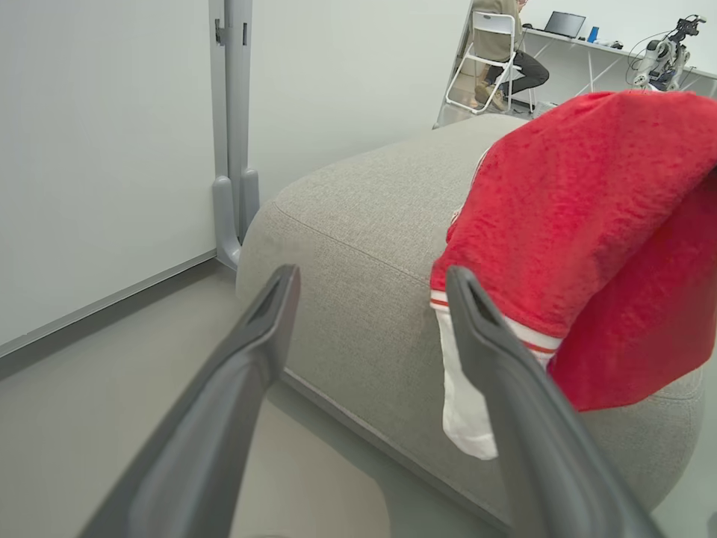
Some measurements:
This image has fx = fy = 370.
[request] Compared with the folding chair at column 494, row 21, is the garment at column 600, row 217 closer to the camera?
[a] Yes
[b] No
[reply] a
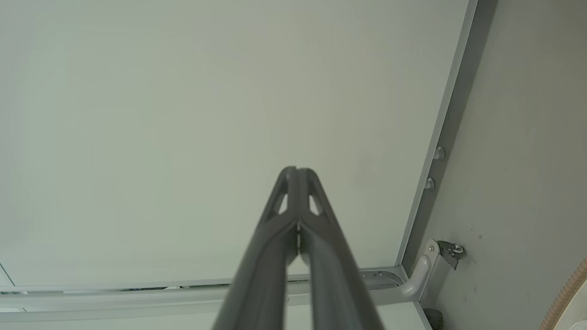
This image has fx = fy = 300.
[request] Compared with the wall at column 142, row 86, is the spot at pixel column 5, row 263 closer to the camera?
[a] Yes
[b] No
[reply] b
